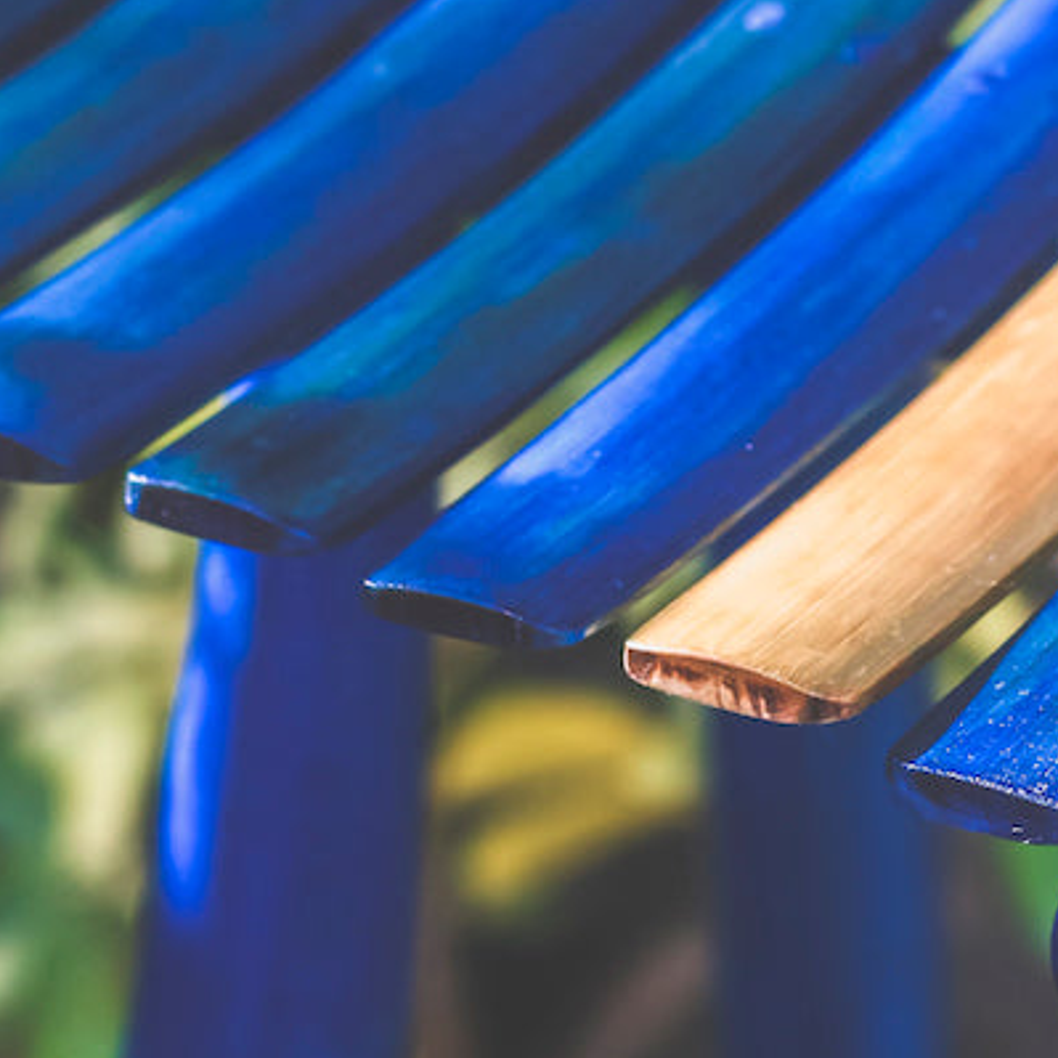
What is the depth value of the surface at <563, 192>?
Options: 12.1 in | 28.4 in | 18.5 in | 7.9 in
28.4 in
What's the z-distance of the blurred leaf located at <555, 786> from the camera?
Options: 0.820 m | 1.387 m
1.387 m
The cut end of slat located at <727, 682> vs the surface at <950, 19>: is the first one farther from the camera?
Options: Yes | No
No
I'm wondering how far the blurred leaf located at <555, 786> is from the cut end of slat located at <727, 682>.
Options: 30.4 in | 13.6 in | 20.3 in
30.4 in
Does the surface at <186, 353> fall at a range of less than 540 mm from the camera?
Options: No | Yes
No
